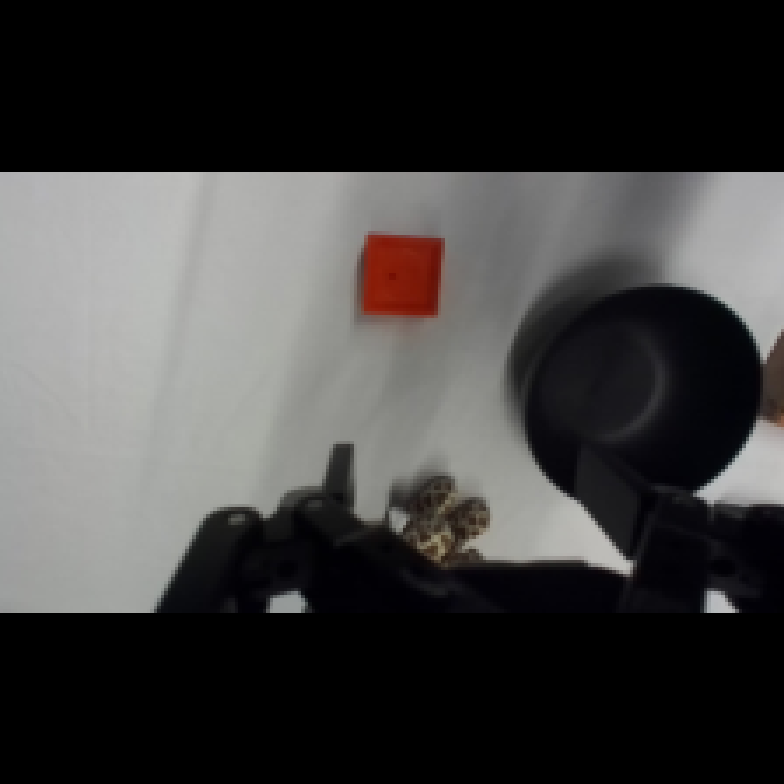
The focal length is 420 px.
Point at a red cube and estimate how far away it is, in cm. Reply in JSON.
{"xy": [400, 274], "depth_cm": 30.5}
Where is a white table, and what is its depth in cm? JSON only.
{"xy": [159, 351], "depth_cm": 36.7}
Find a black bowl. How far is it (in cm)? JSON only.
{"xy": [642, 386], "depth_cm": 37.1}
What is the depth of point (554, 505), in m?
0.406
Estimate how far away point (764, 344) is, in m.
0.368
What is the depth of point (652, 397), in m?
0.373
